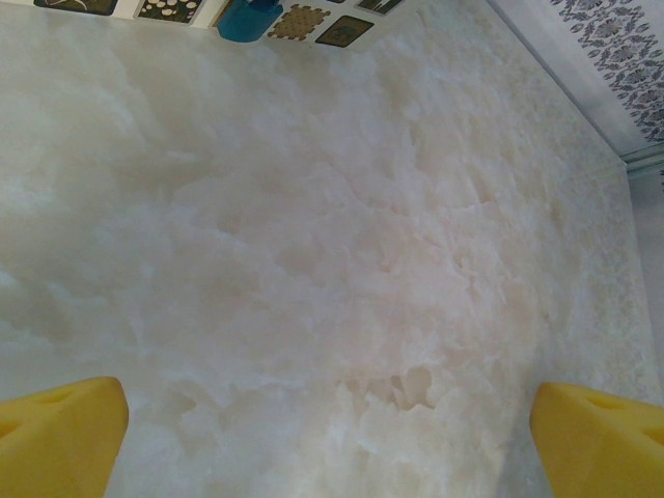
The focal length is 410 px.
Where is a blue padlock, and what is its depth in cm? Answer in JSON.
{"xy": [247, 16], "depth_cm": 19.5}
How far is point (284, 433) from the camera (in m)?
0.194
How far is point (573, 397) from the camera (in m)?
0.081
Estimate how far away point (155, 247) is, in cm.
17.2
